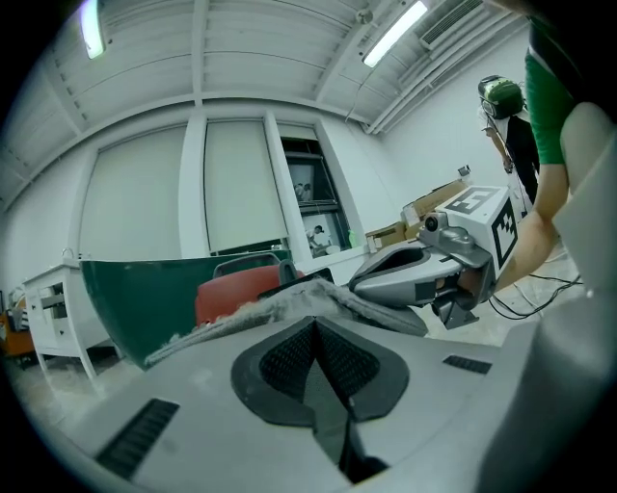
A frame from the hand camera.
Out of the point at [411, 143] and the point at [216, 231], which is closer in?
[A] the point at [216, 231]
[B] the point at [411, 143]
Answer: A
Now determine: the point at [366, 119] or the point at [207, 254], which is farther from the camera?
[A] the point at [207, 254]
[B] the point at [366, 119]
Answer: B
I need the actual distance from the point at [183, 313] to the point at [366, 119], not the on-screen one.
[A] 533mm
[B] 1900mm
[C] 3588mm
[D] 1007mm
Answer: C
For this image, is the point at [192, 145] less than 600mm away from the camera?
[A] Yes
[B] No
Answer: B
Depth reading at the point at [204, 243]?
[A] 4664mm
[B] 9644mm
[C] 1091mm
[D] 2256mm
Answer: C
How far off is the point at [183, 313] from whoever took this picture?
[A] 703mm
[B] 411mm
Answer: B
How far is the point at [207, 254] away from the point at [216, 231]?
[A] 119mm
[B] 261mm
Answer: B
